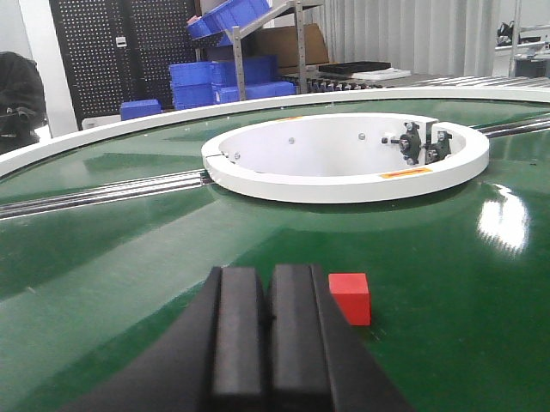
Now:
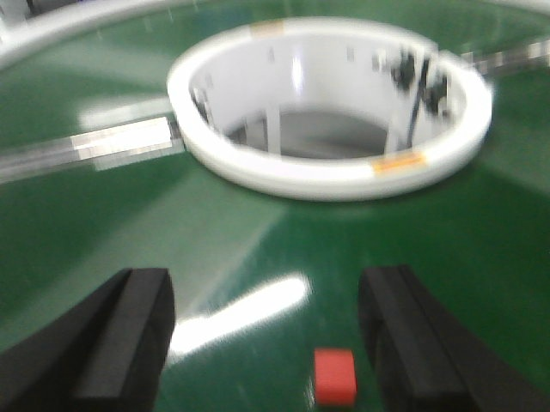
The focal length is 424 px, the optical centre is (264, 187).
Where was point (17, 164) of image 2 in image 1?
[65, 198]
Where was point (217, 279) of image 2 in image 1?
[238, 252]
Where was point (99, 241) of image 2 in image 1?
[131, 236]
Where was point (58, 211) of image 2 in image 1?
[96, 221]
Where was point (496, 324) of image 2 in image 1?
[511, 269]
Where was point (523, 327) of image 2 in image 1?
[540, 271]
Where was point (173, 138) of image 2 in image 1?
[203, 182]
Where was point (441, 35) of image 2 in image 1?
hidden
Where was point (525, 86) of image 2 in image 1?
[522, 139]
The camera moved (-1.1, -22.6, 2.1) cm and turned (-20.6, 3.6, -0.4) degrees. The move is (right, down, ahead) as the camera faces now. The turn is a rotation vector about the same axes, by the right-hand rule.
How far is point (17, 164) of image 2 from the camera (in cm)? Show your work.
Match in image 1: (65, 198)
Lens distortion: small
With the camera's turn undone = (65, 198) rotated by (20.6, -3.6, 0.4) degrees = (19, 36)
Parallax in y = 36 - 164 = -128 px
Pixels from centre = 36 - 187 = -151 px
Depth = (focal length * move down - pixels from centre * move ahead) / parallax = (424 * (-22.6) - (-151) * 2.1) / (-128) = (-9582.4 - (-317.1)) / (-128) = -9265.3 / (-128) = 72.4 cm
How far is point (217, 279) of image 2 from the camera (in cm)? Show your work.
Match in image 1: (238, 252)
Lens distortion: small
With the camera's turn undone = (238, 252) rotated by (20.6, -3.6, 0.4) degrees = (211, 97)
Parallax in y = 97 - 279 = -182 px
Pixels from centre = 97 - 187 = -90 px
Depth = (focal length * move down - pixels from centre * move ahead) / parallax = (424 * (-22.6) - (-90) * 2.1) / (-182) = (-9582.4 - (-189)) / (-182) = -9393.4 / (-182) = 51.6 cm
